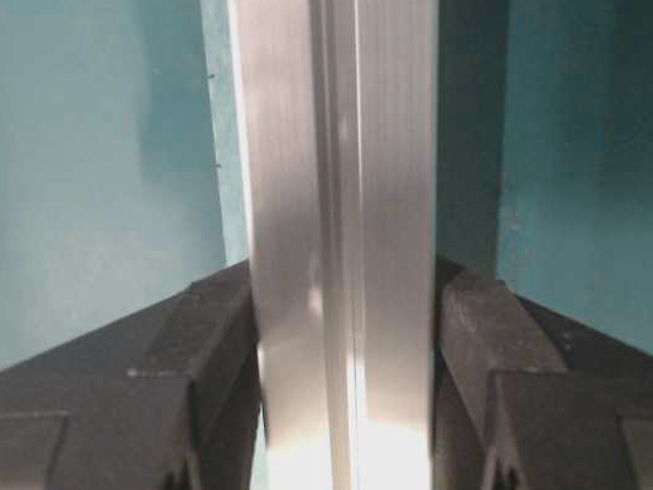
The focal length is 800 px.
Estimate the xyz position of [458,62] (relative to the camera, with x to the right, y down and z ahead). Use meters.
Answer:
(0.027, -0.038, 0.167)

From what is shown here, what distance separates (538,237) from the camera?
7.16 inches

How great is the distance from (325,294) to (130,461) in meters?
0.06

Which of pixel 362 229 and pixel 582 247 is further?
pixel 582 247

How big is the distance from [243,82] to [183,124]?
62 mm

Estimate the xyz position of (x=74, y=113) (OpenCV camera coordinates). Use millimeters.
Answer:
(-54, -28, 172)

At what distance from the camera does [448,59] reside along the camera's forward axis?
16.7 centimetres

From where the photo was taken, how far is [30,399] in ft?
0.27

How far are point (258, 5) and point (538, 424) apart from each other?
0.07 metres

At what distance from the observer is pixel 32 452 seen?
7.4 centimetres

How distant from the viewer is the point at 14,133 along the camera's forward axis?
174 millimetres

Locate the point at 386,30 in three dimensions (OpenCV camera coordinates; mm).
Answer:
(8, -30, 112)

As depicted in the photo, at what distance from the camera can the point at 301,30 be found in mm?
111

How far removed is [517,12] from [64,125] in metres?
0.10

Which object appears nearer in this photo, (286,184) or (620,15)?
(286,184)

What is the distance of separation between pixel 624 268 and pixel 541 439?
119mm

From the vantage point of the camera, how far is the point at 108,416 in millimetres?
80

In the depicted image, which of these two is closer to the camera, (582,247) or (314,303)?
(314,303)

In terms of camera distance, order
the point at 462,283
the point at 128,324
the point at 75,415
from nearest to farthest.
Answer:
1. the point at 75,415
2. the point at 128,324
3. the point at 462,283

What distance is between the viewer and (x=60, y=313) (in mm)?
190

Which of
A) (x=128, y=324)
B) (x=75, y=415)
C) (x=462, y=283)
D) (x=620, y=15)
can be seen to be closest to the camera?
(x=75, y=415)

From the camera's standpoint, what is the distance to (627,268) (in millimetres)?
185

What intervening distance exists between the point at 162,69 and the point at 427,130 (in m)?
0.07
